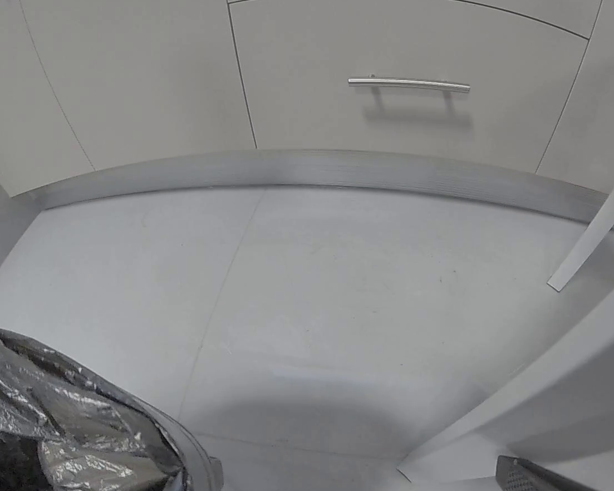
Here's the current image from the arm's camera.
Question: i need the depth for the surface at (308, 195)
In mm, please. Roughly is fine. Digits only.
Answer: 567

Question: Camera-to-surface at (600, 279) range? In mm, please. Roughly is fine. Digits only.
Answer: 355

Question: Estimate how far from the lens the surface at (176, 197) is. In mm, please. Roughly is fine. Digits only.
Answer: 629

